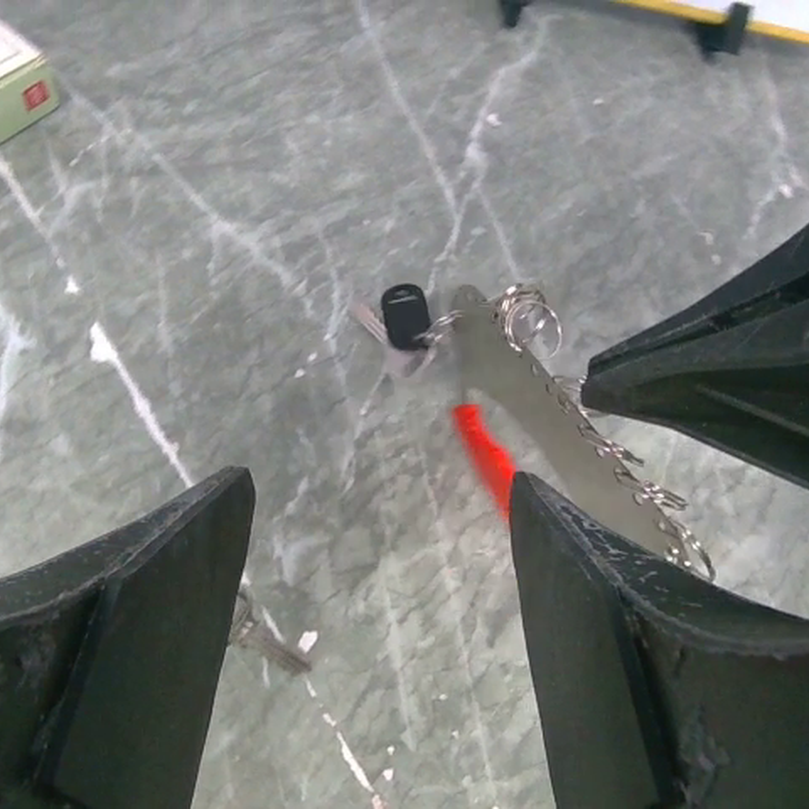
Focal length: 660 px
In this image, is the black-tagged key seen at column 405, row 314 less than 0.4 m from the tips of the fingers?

Yes.

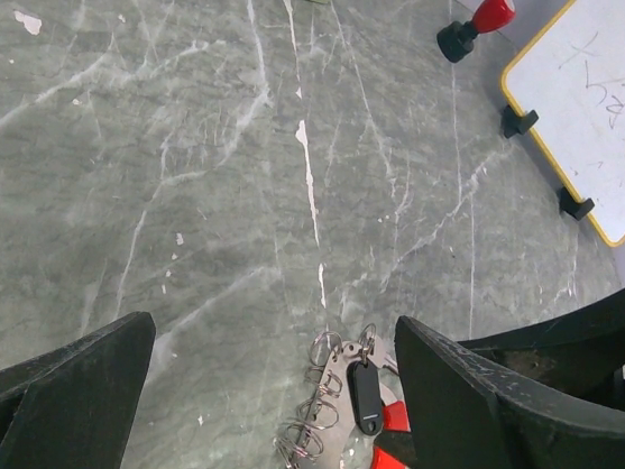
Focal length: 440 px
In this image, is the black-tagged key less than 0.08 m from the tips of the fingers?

No.

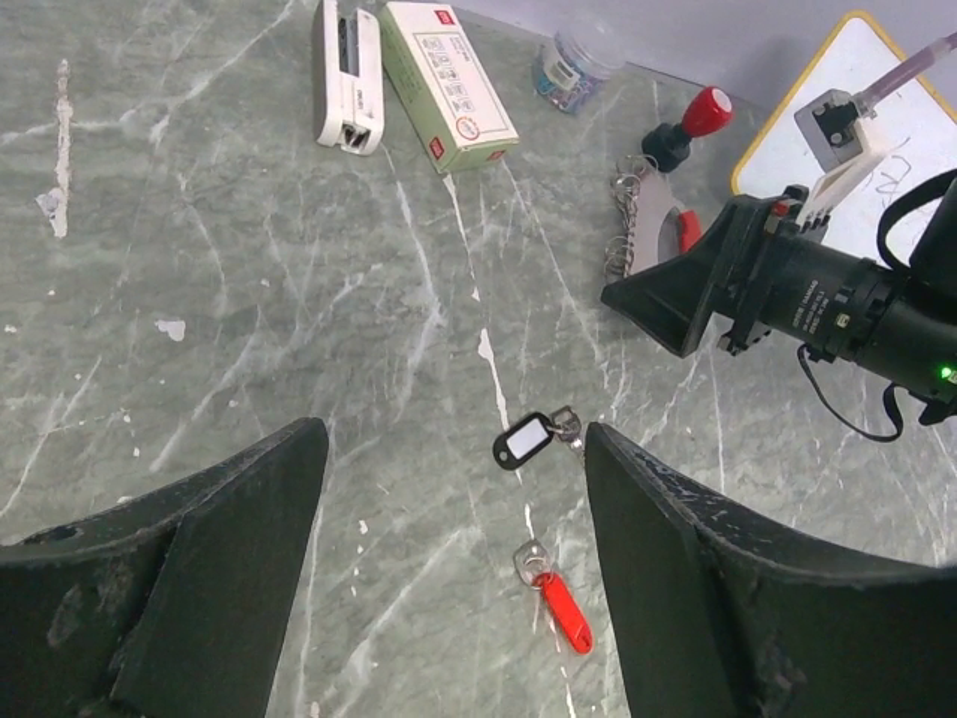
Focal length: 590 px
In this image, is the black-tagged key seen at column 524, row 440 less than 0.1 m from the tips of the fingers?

No.

